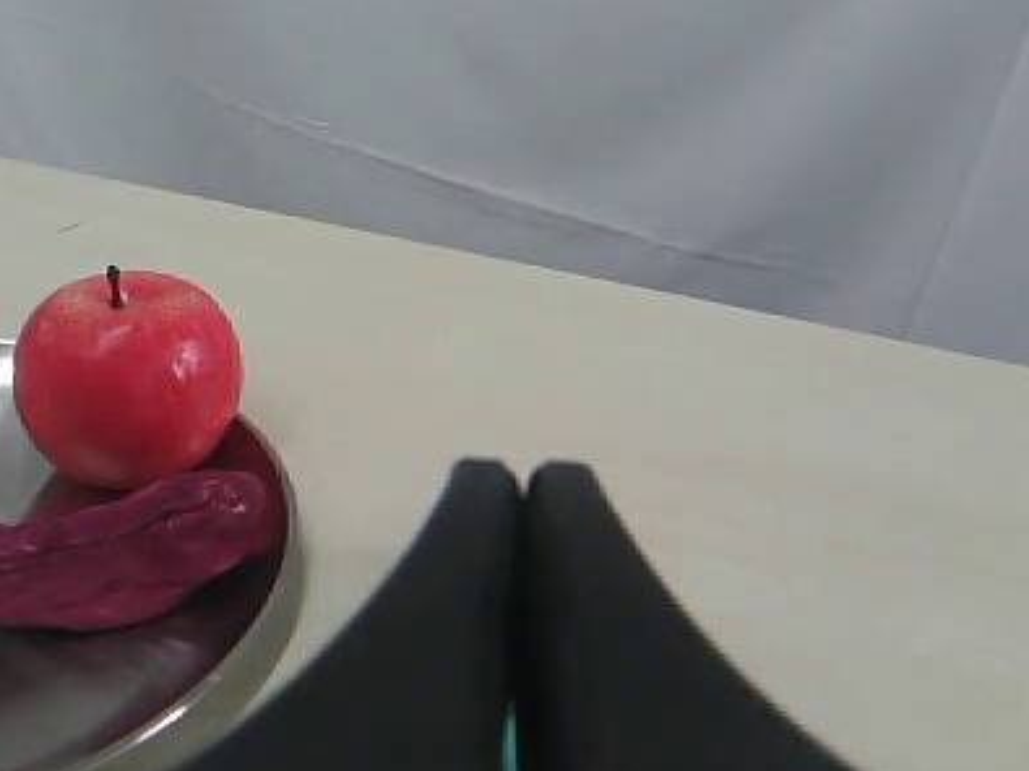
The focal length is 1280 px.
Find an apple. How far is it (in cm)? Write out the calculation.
Position in the image: (131, 376)
Opposite edges: (14, 376), (246, 376)
Span in the image = 246 - 14 = 232 px
Actual span ≈ 8.4 cm
Depth = focal length · actual span / span in the image = 1280 · 8.4 / 232 = 46.3 cm
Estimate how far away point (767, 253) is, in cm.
104.8
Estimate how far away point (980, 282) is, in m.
1.018
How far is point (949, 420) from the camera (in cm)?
61.9
